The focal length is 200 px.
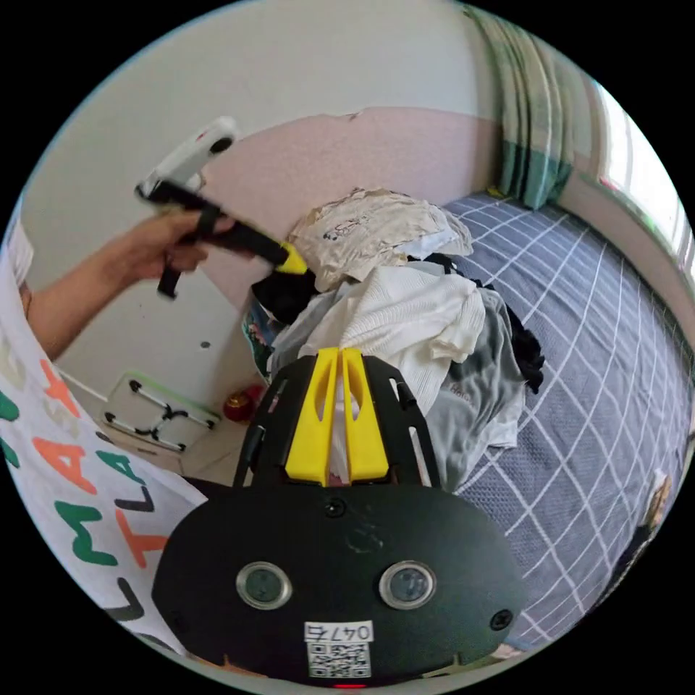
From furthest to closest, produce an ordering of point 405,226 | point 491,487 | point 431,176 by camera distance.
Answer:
point 431,176 → point 405,226 → point 491,487

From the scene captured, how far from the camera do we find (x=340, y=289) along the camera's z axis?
0.464m

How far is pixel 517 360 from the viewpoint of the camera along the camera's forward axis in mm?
399

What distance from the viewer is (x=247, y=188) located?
1.655 ft

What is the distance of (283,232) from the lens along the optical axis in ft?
2.303

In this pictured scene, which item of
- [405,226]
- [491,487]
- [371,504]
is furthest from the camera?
[405,226]

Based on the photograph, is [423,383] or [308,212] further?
[308,212]

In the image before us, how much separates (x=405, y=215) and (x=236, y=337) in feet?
3.018

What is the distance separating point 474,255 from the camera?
70.7cm

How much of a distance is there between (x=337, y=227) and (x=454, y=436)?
69.7 centimetres

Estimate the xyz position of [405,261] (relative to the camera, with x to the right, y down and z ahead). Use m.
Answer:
(0.146, -0.237, 0.495)

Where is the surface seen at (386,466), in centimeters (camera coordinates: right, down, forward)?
(1.2, 3.8, 6.0)

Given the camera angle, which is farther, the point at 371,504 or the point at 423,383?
the point at 423,383

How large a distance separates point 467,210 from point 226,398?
6.207 feet

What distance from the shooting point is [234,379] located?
1.092m

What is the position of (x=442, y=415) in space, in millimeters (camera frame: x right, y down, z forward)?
(177, 122, 351)

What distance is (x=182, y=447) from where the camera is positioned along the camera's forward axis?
109.4 cm

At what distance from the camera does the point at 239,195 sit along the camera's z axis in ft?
1.662

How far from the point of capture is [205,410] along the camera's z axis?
3.587 feet

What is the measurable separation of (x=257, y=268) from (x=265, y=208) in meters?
0.253

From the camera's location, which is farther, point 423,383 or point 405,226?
point 405,226

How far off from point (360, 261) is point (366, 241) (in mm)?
86

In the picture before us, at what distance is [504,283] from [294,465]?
2.863 ft
